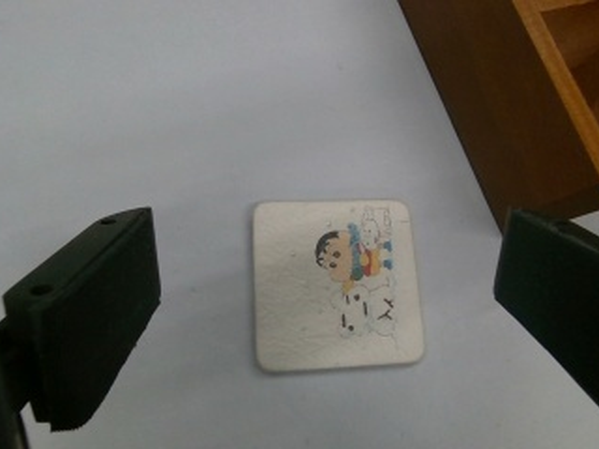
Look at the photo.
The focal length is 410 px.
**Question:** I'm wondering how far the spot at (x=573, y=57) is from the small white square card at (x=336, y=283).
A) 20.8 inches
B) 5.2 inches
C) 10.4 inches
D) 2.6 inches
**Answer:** B) 5.2 inches

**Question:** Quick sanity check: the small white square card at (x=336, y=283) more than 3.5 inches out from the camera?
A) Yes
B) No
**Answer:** A) Yes

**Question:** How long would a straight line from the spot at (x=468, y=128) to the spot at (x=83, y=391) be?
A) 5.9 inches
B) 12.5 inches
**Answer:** A) 5.9 inches

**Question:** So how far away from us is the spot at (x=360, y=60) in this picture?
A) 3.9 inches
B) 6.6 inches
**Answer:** B) 6.6 inches

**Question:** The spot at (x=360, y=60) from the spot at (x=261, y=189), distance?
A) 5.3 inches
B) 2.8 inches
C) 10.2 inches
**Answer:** B) 2.8 inches

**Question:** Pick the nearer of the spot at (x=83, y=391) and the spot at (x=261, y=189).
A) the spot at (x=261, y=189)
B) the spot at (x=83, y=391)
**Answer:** B) the spot at (x=83, y=391)

